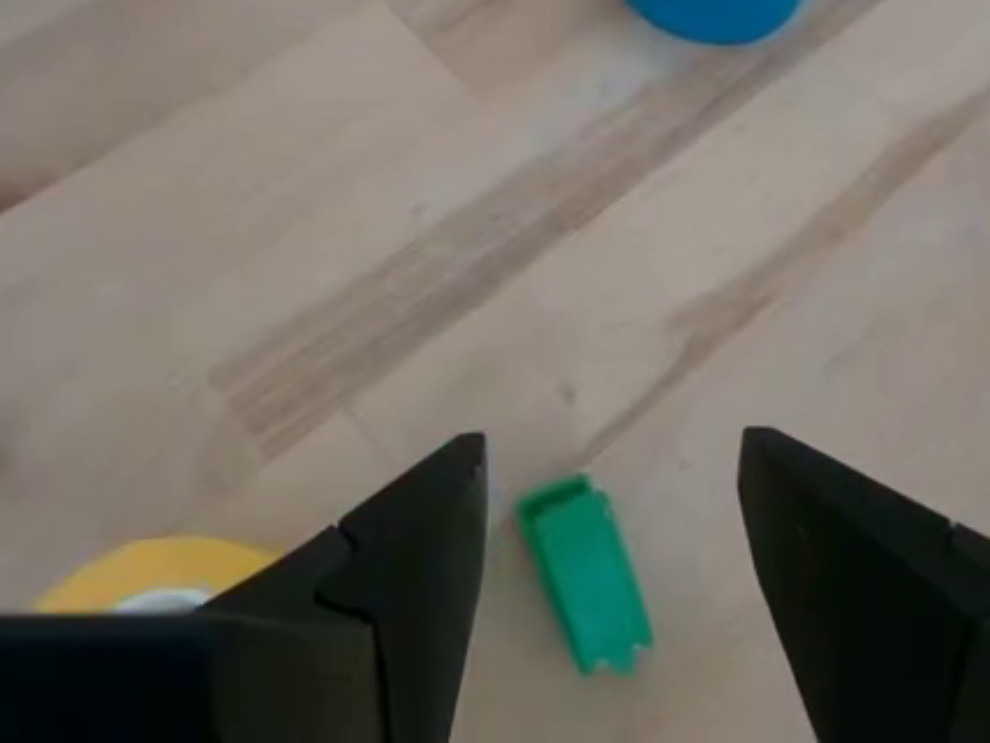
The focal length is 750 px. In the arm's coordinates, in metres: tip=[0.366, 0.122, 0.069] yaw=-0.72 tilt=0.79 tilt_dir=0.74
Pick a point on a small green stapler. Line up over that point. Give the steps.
Small green stapler: at (584, 577)
Where the gripper would land: (560, 518)
Offset right in the picture: about 0.005 m
Offset up in the picture: about -0.012 m
Picture right, in the arm's axes = (cos(yaw), sin(yaw)) = (cos(-0.72), sin(-0.72)) = (0.752, -0.659)
Picture up, in the arm's axes = (-sin(yaw), cos(yaw)) = (0.659, 0.752)
Move = offset right * picture right + offset up * picture up = 0.005 * (0.752, -0.659) + (-0.012) * (0.659, 0.752) = (-0.004, -0.012) m
Target = tip + move = (0.366, 0.122) + (-0.004, -0.012) = (0.362, 0.110) m
Distance to move = sqrt((-0.004)^2 + (-0.012)^2) = 0.013 m
Lined up to begin with (within 0.02 m)? 0.013 < 0.02, so yes
